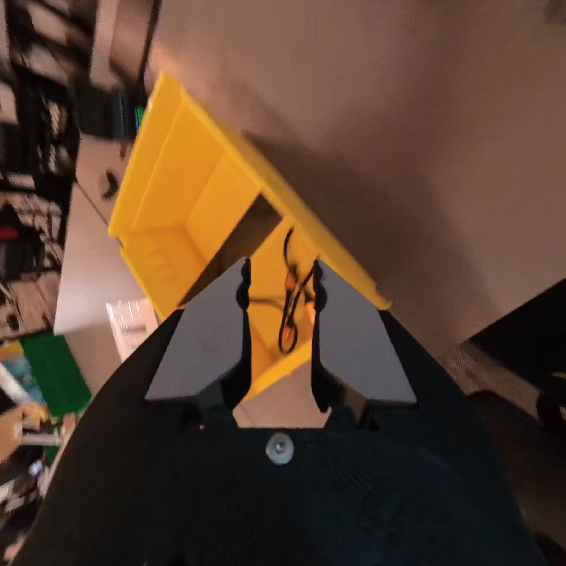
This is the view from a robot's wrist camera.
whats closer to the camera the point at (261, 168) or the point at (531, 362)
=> The point at (261, 168) is closer.
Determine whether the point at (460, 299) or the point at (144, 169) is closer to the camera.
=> Closer: the point at (460, 299)
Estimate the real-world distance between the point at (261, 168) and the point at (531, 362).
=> roughly 46.5cm
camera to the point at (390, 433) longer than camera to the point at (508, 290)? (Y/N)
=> N.
